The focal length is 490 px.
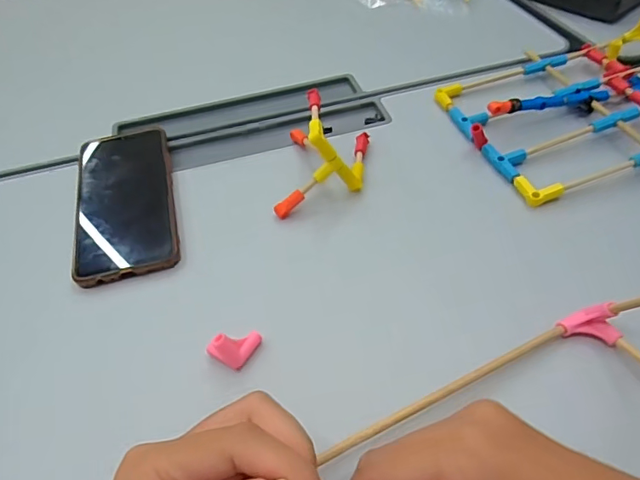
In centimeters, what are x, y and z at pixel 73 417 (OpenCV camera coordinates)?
(-25.3, 18.2, 48.7)

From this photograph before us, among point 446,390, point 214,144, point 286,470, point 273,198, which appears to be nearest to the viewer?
point 286,470

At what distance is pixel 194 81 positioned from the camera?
666 millimetres

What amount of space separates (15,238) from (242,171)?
237 millimetres

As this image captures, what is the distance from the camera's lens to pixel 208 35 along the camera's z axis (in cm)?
66.7

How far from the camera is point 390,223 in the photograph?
36.8cm

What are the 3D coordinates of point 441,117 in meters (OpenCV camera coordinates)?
(0.108, -0.109, 0.443)

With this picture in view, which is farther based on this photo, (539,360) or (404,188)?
(404,188)

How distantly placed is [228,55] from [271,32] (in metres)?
0.07

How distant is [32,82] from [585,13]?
2.118ft

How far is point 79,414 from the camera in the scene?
19.33 inches

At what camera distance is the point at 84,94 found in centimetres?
60.9

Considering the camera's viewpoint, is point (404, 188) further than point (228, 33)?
No

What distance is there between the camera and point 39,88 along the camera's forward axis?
582mm

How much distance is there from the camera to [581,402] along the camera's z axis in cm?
27.1

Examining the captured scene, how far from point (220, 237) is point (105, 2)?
48.4 cm

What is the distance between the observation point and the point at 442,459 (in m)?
0.19

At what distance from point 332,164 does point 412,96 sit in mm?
143

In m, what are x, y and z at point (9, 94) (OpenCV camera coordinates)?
(-0.366, -0.171, 0.557)

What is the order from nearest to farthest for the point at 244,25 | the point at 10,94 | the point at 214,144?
the point at 214,144
the point at 10,94
the point at 244,25

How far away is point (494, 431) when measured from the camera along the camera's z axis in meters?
0.19

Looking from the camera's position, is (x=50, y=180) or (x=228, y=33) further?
(x=228, y=33)

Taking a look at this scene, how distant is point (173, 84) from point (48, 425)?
1.460 feet
